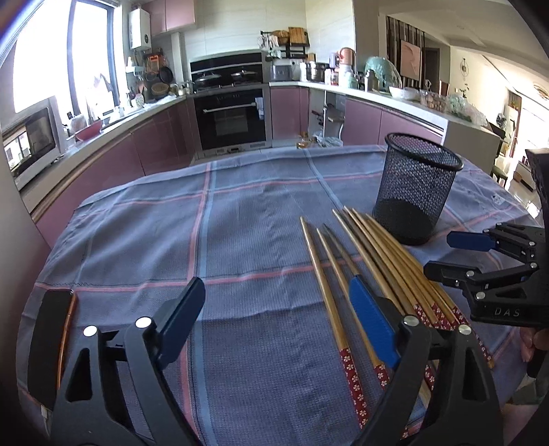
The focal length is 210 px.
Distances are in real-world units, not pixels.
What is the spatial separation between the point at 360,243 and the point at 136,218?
28.1 cm

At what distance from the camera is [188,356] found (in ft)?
0.39

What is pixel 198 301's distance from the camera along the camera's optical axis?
98mm

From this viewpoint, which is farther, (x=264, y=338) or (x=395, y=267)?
(x=395, y=267)

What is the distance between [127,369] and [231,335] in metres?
0.09

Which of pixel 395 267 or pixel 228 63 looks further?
pixel 228 63

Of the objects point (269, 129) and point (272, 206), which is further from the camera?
point (269, 129)

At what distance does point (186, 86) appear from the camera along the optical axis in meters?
2.03

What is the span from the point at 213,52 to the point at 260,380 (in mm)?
3000

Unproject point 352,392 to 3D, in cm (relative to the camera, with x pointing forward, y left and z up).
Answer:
(9.5, -4.8, -10.9)

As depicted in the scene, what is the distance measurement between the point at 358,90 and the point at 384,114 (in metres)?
0.28

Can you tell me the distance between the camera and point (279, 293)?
16.4cm

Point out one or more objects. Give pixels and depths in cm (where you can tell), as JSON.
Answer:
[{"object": "oven", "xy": [230, 113], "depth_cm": 206.6}, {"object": "black mesh cup", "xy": [417, 189]}, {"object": "cloth", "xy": [240, 223], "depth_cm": 23.2}, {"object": "dark phone", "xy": [51, 340]}]

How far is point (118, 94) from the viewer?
1.40 metres

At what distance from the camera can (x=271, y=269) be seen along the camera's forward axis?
183mm

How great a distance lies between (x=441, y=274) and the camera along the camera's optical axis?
13.1cm

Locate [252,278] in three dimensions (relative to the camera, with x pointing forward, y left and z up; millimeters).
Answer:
(176, 21, -49)

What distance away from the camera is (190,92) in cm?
201.2
